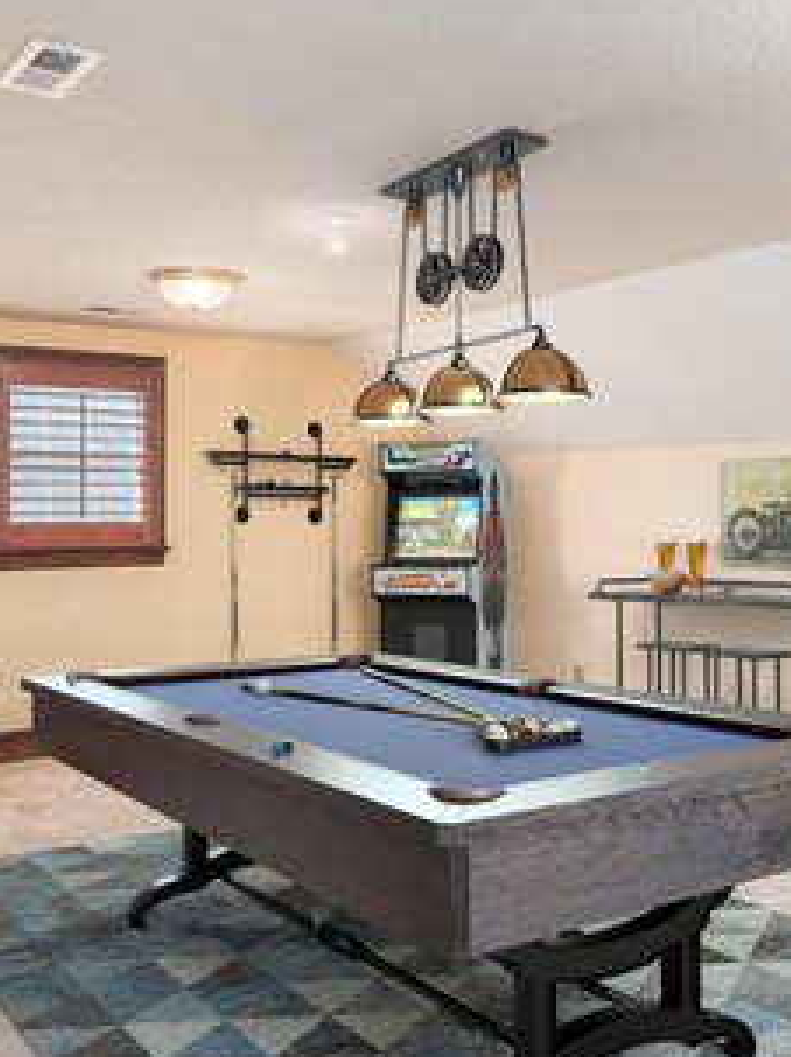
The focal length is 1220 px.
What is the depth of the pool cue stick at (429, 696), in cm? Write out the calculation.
Opposite edges: (358, 666), (495, 721)
Real size ≈ 42.4 cm
Size in pixels = √((495 − 358)² + (721 − 666)²) = 148 px
Depth = focal length × real size ÷ size in pixels = 1220 × 42.4 ÷ 148 = 349.5 cm
